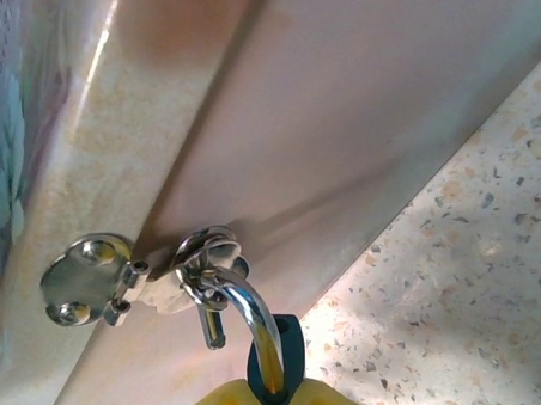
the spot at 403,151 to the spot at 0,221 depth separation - 21 millimetres.
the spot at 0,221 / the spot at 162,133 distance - 36 millimetres.
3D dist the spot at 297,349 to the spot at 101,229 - 46 millimetres.
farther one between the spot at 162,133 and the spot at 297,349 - The spot at 297,349.
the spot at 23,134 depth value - 70 millimetres.
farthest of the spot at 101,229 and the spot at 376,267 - The spot at 376,267.
